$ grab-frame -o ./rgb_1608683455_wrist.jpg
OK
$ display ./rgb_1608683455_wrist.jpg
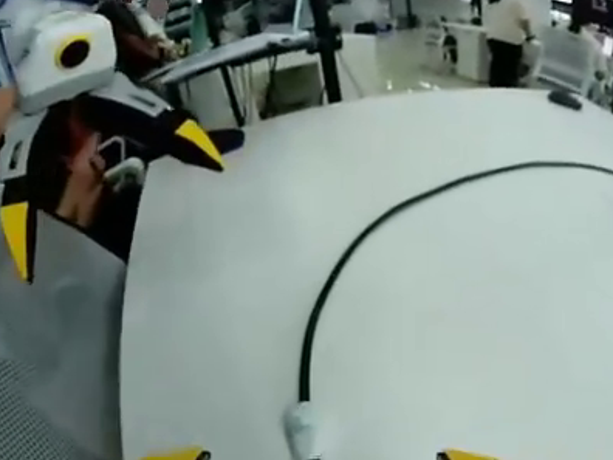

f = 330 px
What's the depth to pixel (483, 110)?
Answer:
Around 21.0 in
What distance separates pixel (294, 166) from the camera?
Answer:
Around 16.2 in
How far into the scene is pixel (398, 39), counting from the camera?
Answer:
Around 179.7 in
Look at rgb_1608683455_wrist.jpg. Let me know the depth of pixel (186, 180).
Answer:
Around 17.4 in
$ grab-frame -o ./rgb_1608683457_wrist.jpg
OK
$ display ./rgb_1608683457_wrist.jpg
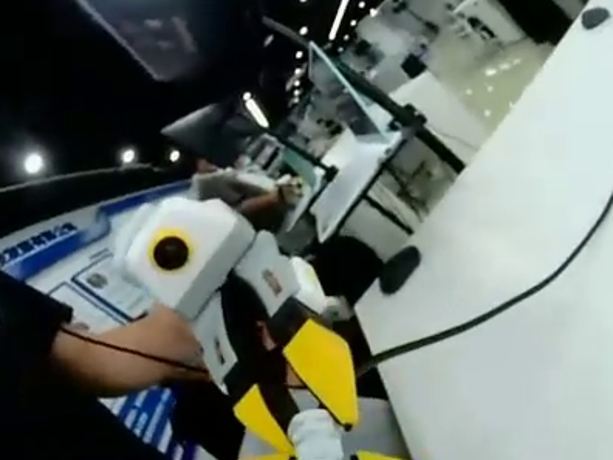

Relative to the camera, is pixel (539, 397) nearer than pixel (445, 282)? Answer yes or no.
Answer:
Yes
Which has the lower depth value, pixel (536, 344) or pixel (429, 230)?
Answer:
Pixel (536, 344)
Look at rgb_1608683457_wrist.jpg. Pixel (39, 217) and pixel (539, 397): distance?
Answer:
Around 110.4 in
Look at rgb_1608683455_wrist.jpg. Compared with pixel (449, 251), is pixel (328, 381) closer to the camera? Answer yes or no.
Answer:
Yes
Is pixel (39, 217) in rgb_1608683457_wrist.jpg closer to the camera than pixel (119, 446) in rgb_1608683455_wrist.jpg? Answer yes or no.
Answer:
No
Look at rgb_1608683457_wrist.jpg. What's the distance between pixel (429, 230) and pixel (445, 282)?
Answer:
Around 6.5 in
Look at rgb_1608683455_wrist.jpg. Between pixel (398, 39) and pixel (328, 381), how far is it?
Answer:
Around 222.8 in
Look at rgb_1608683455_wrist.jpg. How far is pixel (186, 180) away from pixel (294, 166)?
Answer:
Around 6.2 in
